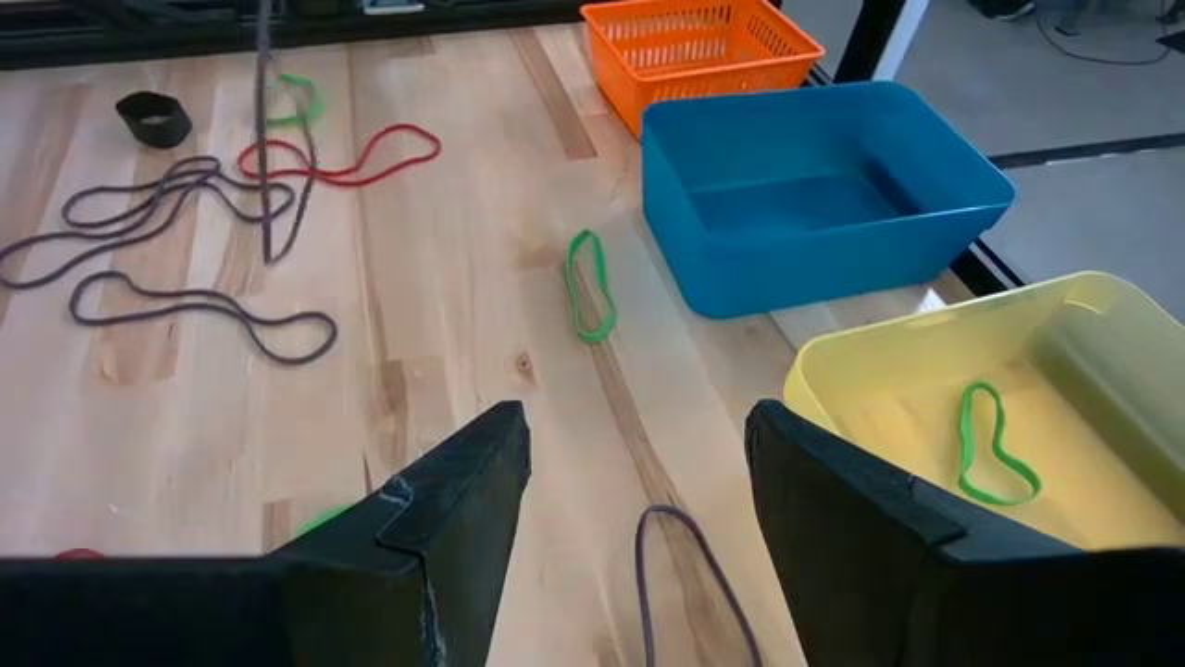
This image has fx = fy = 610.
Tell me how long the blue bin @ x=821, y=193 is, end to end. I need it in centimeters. 19.8cm
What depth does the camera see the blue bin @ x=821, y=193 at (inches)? 16.3in
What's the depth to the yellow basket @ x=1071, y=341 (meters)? 0.307m
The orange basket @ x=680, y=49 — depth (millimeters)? 501mm
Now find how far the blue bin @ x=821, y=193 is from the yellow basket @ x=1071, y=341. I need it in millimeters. 172mm
